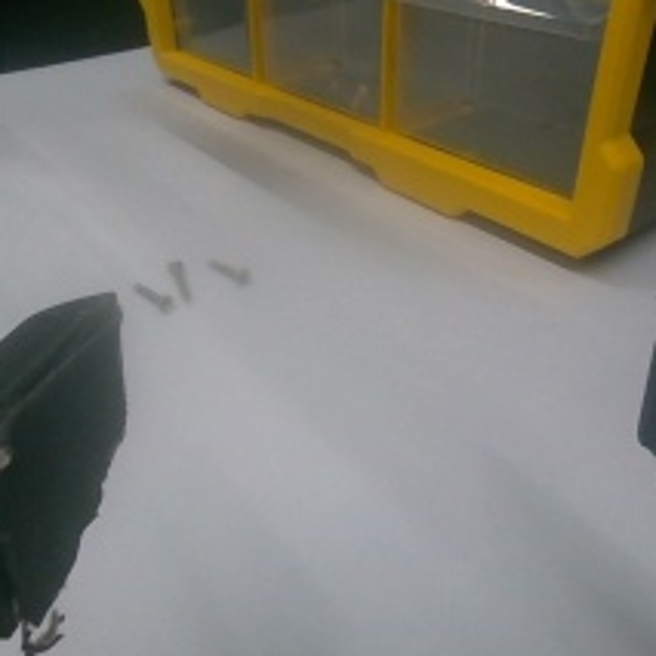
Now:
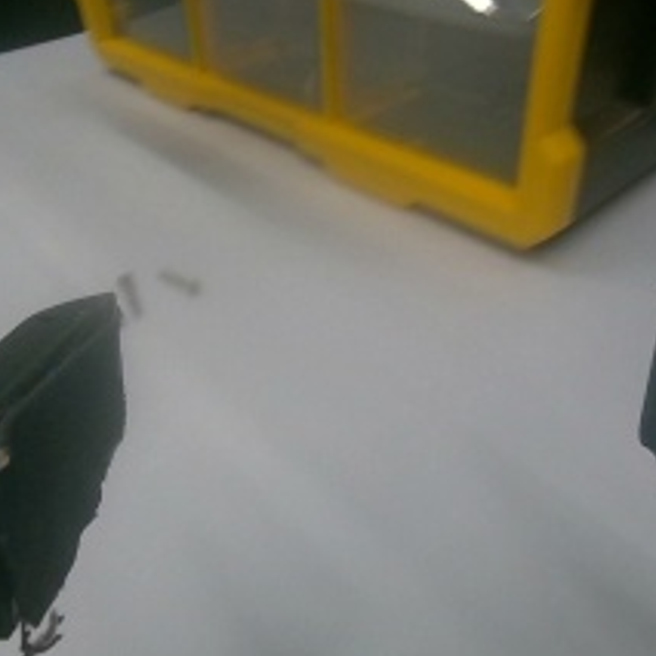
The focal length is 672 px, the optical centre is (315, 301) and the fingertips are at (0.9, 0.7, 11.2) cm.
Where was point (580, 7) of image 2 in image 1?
[647, 13]
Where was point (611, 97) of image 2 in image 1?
out of view
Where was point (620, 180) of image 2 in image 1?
out of view
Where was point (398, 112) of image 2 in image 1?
[454, 125]
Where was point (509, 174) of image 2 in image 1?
[566, 182]
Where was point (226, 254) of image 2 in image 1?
[274, 249]
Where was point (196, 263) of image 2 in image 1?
[244, 256]
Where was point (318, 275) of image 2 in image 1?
[366, 274]
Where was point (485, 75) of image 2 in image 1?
[541, 95]
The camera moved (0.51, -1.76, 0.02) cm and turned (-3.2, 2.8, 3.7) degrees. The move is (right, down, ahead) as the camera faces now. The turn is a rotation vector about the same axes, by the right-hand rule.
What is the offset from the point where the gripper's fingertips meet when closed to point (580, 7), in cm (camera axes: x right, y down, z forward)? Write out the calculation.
Match in image 1: (647, 13)
Lens distortion: small
With the camera's turn undone = (647, 13) rotated by (3.2, -2.8, -3.7) degrees = (595, -46)
Shift in y = -46 - 7 = -53 px
Pixels from centre = -46 - 301 = -347 px
Depth = (focal length × move down - pixels from centre × move ahead) / shift = (672 × (-1.76) - (-347) × 0.02) / (-53) = (-1182.72 - (-6.94)) / (-53) = -1175.78 / (-53) = 22.2 cm
Right of the camera = (x - centre x) × depth / focal length = (580 - 315) × 22.2 / 672 = 8.8 cm
Down from the camera = (y - centre y) × depth / focal length = (7 - 301) × 22.2 / 672 = -9.7 cm
Offset = (right, down, depth) - fingertips = (8.8, -9.7, 22.2) - (0.9, 0.7, 11.2) = (7.9, -10.4, 11.0) cm
Between the fingers? no
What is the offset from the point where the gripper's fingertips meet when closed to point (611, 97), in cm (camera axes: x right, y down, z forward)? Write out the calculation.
Match in image 1: out of view, so can't triangulate
Depth ≈ 26.7 cm
Right of the camera = (x - centre x) × depth / focal length = (611 - 315) × 26.7 / 672 = 11.8 cm
Down from the camera = (y - centre y) × depth / focal length = (97 - 301) × 26.7 / 672 = -8.1 cm
Offset = (right, down, depth) - fingertips = (11.8, -8.1, 26.7) - (0.9, 0.7, 11.2) = (10.9, -8.8, 15.5) cm
Between the fingers? no
